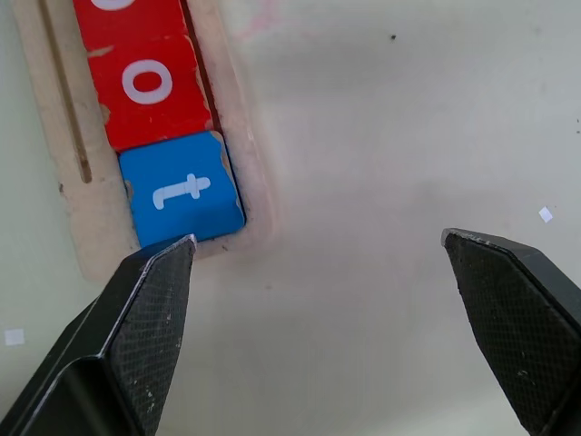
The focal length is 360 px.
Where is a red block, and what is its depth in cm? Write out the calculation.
Position in the image: (148, 85)
Opposite edges: (100, 103), (198, 78)
Apparent size = √((198 - 100)² + (103 - 78)²) = 101 px
Real size ≈ 2.9 cm
Distance = focal length · real size / apparent size = 360 · 2.9 / 101 = 10.3 cm
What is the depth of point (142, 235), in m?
0.100
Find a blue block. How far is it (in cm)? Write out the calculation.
Position in the image: (178, 179)
Opposite edges: (131, 203), (232, 179)
Apparent size = √((232 - 131)² + (203 - 179)²) = 104 px
Real size ≈ 2.9 cm
Distance = focal length · real size / apparent size = 360 · 2.9 / 104 = 10.0 cm
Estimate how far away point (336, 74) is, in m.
0.119
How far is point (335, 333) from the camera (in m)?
0.110
